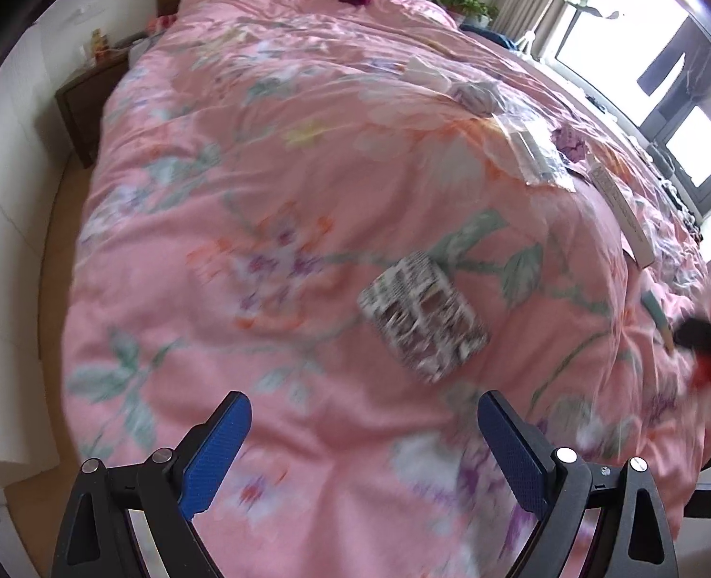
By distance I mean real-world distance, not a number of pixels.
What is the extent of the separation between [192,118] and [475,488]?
48.4cm

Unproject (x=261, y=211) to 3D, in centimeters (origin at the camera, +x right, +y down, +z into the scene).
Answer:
(-7.6, -6.4, 22.6)

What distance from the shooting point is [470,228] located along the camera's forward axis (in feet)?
0.606

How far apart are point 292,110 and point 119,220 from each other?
206 millimetres

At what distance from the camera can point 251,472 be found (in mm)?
139

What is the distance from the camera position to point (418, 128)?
0.656ft

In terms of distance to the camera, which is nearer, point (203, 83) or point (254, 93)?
point (254, 93)

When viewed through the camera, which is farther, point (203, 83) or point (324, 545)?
point (203, 83)

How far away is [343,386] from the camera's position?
0.591 ft

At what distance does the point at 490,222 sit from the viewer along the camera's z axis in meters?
0.181

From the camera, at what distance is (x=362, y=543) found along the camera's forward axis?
116 mm

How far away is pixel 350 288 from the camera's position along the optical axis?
201 millimetres

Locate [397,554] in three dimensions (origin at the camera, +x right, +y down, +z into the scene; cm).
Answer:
(2.2, 14.7, 11.2)

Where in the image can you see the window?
[694, 135]

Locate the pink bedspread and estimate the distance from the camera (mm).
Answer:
(313, 192), 219 mm

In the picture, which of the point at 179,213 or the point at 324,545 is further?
the point at 179,213

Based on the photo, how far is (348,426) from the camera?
6.63 inches

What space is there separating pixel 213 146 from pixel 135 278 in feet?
0.597

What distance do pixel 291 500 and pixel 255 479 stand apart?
0.024 metres
